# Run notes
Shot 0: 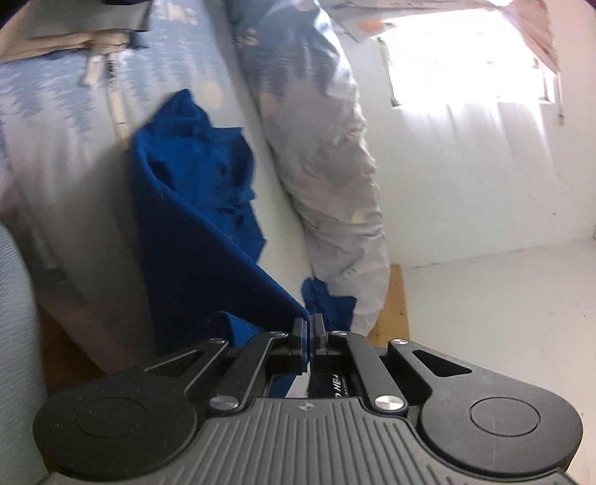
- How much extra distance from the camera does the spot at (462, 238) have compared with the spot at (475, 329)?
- 0.235 metres
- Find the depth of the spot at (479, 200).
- 1.227 metres
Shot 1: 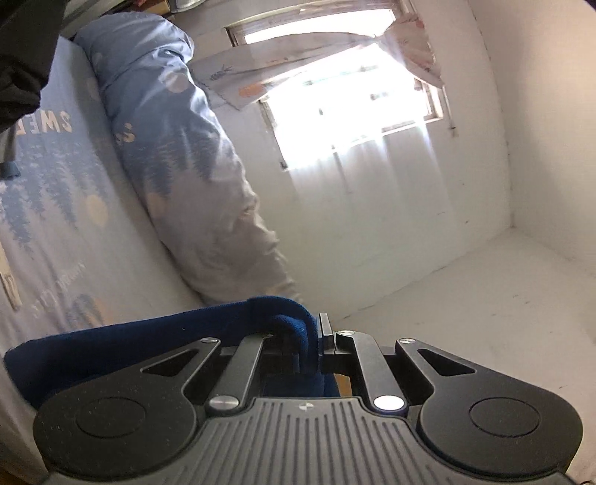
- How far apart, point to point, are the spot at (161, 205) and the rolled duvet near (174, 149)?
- 0.161 metres
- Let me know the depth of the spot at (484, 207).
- 1.823 metres
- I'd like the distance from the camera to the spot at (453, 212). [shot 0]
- 1.286 metres
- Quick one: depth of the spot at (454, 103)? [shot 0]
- 1.002 metres
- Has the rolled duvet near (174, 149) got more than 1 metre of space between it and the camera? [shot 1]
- no
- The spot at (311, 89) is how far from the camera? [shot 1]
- 1.329 metres
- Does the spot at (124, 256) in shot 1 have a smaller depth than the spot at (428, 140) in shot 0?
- yes
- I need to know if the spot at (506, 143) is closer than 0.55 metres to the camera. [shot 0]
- no
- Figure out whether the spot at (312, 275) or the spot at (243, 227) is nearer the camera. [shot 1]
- the spot at (243, 227)
